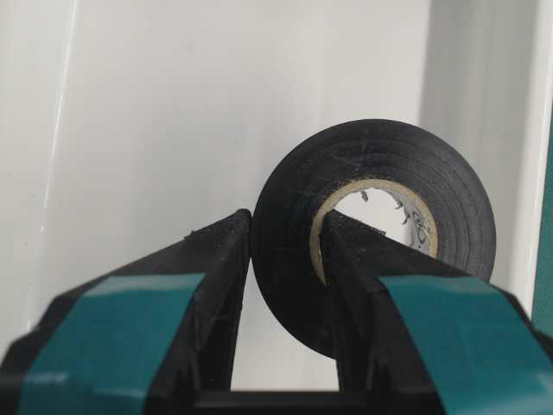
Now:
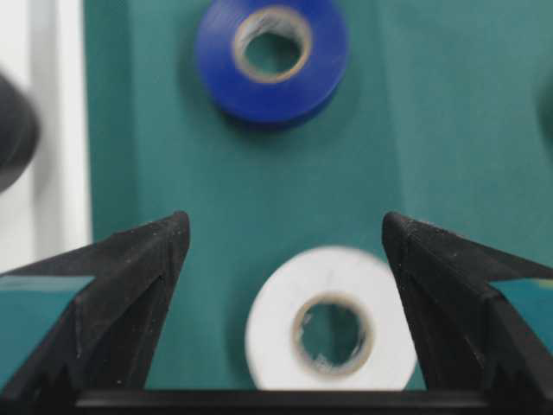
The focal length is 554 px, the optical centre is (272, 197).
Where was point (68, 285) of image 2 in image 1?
on the gripper
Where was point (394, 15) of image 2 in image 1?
out of view
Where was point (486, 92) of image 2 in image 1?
out of view
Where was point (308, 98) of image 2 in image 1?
out of view
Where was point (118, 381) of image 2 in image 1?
on the gripper
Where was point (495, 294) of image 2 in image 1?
on the gripper
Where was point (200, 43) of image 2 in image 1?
out of view
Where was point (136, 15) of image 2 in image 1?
out of view
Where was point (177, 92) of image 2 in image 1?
out of view
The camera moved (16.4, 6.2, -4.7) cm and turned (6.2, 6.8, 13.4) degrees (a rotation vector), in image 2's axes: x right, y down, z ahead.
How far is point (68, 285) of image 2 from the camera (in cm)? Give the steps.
Match in image 1: it moves with the camera, so can't triangulate
Depth ≈ 10.2 cm
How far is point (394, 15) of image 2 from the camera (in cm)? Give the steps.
Match in image 1: out of view, so can't triangulate
Depth ≈ 29.0 cm
